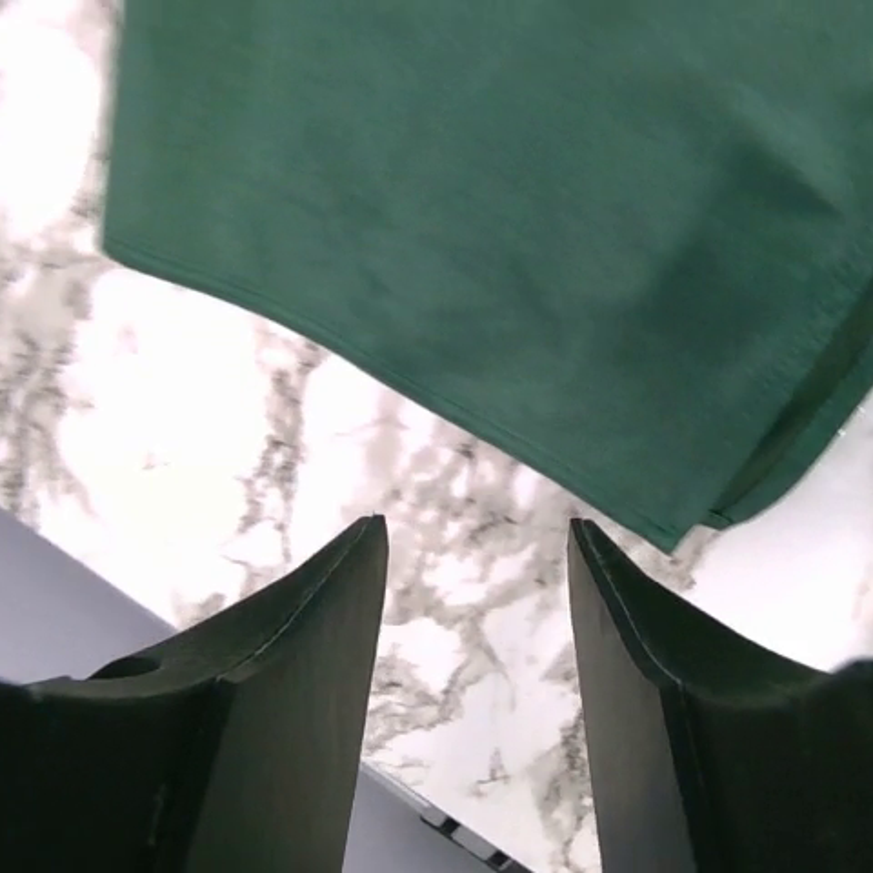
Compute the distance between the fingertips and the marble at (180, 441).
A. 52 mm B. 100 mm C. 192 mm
C
